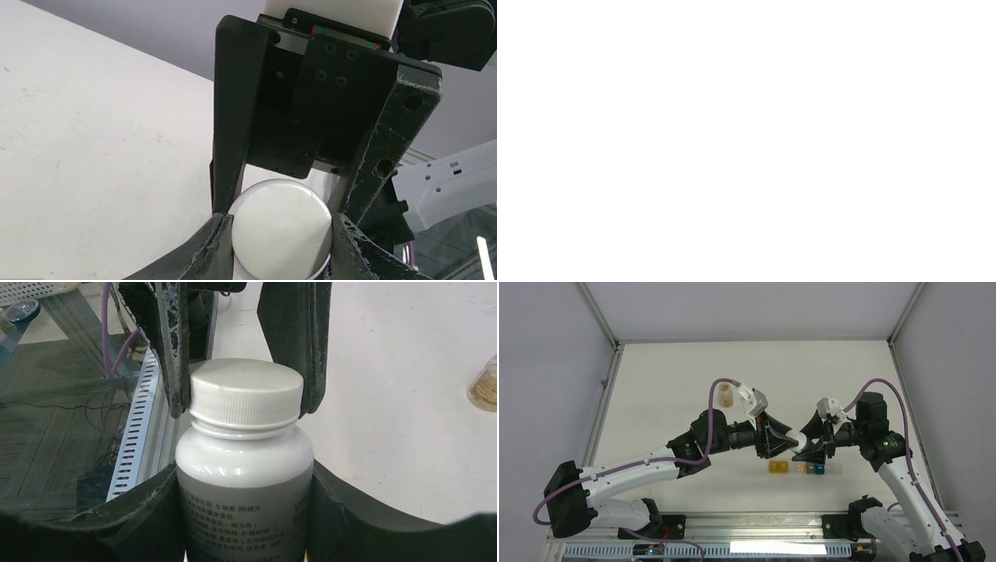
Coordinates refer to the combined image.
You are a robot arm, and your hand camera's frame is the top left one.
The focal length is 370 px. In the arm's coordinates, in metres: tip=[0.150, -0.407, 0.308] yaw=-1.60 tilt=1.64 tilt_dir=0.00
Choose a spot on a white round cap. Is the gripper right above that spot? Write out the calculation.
White round cap: pixel (282, 233)
Spot straight below the gripper: (284, 222)
Gap right in the image ≈ -0.003 m
Gap up in the image ≈ -0.010 m
Image right, in the arm's axes = (cos(yaw), sin(yaw)) = (cos(-1.60), sin(-1.60)) = (-0.029, -1.000)
Image up, in the arm's axes = (-sin(yaw), cos(yaw)) = (1.000, -0.029)
Move = gap right * image right + gap up * image up = -0.003 * (-0.029, -1.000) + (-0.010) * (1.000, -0.029) = (-0.010, 0.003) m
Goal = tip + move = (0.150, -0.407) + (-0.010, 0.003) = (0.140, -0.404) m
Distance to move = sqrt((-0.010)^2 + 0.003^2) = 0.010 m
Lined up (within 0.02 m)? 0.010 < 0.02, so yes
